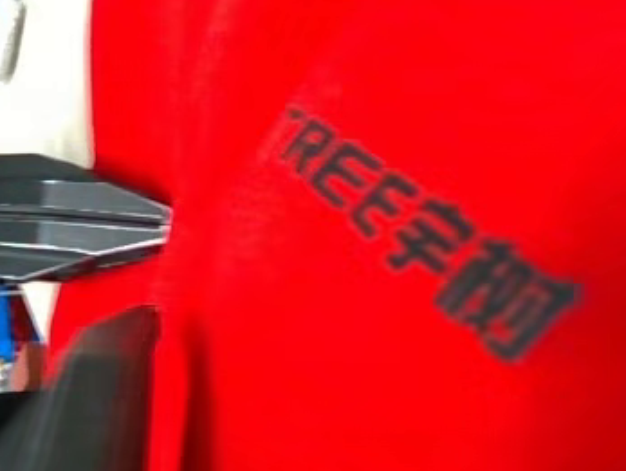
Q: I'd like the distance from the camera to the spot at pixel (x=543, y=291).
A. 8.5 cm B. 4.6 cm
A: A
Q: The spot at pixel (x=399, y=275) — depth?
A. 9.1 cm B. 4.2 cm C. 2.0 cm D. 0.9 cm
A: A
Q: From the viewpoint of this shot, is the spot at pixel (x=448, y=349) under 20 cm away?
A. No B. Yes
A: B
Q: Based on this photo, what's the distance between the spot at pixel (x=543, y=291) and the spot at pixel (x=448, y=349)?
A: 1.3 cm
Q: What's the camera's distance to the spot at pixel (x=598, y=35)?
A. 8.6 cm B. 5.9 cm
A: A
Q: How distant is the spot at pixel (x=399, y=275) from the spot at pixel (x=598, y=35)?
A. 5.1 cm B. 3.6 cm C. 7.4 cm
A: B
